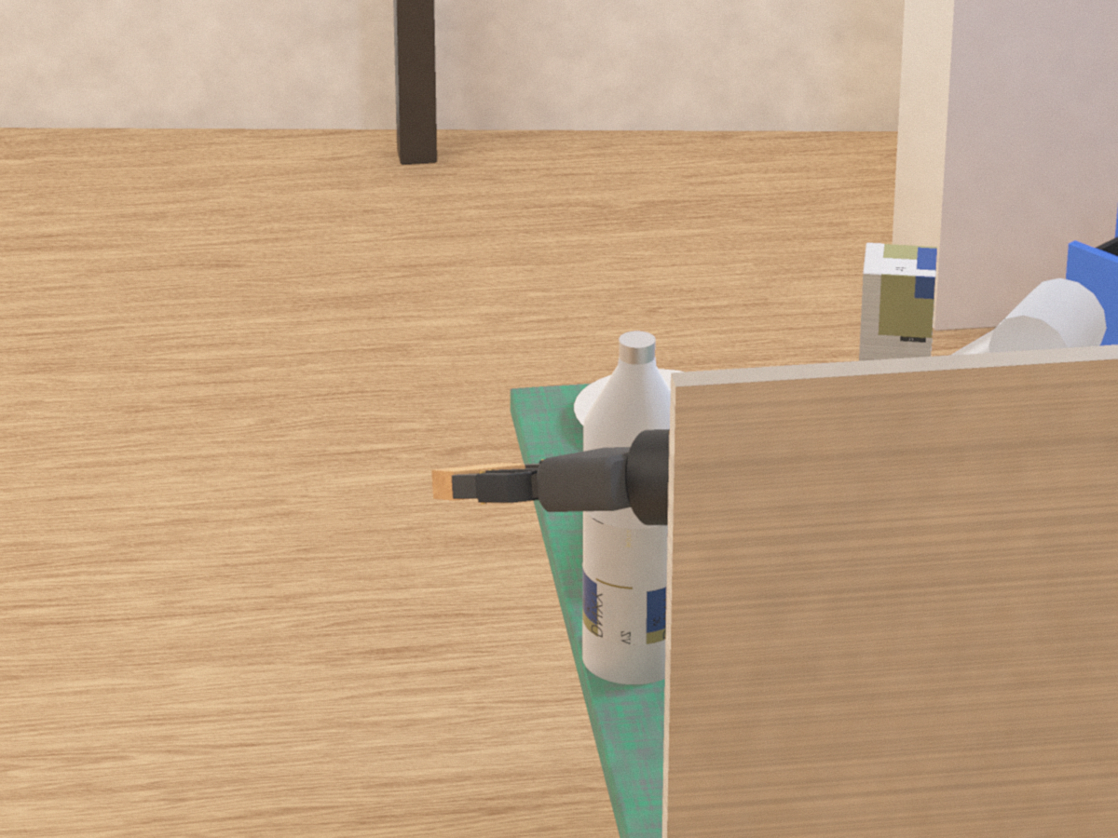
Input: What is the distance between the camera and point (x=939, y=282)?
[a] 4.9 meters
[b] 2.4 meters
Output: [a] 4.9 meters
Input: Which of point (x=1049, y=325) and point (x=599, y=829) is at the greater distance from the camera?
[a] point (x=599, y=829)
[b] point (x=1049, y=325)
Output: [a] point (x=599, y=829)
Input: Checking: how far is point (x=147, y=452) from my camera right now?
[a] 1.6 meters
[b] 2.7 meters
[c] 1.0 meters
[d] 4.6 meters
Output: [d] 4.6 meters
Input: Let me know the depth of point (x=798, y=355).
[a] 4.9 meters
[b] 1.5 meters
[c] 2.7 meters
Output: [a] 4.9 meters
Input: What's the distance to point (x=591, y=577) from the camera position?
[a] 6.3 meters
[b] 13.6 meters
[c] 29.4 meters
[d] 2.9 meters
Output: [d] 2.9 meters
